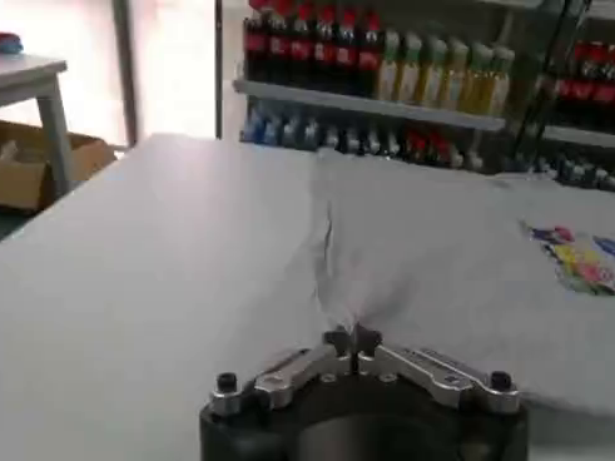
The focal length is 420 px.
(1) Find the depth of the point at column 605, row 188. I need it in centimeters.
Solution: About 138.2cm
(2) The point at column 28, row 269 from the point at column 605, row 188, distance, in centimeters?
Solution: About 164.5cm
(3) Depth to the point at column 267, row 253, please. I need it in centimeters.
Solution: About 39.5cm
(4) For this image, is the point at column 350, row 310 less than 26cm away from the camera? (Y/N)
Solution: N
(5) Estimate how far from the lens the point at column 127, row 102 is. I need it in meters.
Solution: About 2.044m
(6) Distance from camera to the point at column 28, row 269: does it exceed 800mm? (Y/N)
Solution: N
